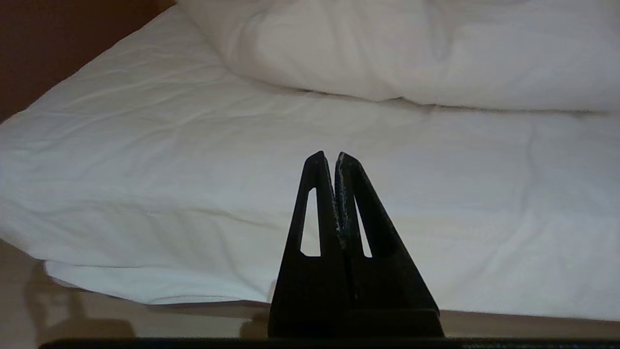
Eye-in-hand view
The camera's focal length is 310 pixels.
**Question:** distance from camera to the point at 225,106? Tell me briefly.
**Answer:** Depth: 61.4 centimeters.

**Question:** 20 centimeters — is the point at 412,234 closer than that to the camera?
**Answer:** nope

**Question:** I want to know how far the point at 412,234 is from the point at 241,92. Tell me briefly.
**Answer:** approx 43.5 centimeters

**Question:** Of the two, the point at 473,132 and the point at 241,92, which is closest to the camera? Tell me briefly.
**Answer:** The closer one is the point at 473,132.

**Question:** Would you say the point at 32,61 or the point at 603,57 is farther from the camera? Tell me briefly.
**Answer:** The point at 32,61 is the farther one.

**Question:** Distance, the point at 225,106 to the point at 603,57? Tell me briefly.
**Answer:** They're about 64.5 centimeters apart.

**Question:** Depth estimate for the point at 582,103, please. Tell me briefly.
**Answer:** Roughly 55.5 centimeters.

